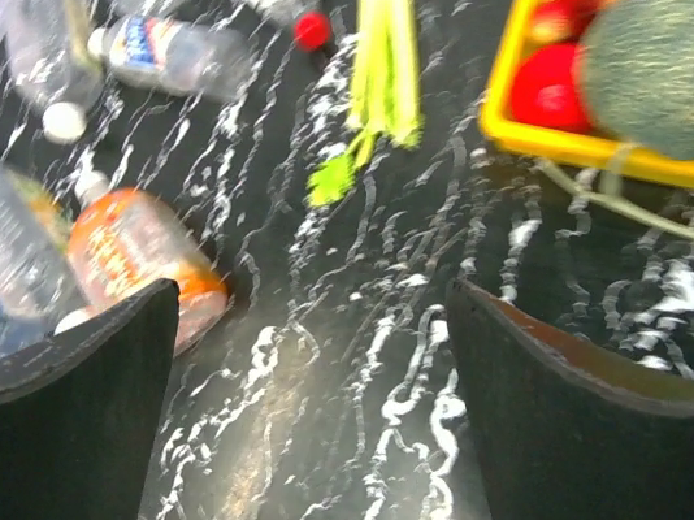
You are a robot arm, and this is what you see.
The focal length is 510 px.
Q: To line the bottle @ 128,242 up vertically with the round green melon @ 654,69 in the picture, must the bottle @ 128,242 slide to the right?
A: yes
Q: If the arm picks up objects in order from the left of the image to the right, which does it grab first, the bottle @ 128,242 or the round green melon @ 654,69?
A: the bottle
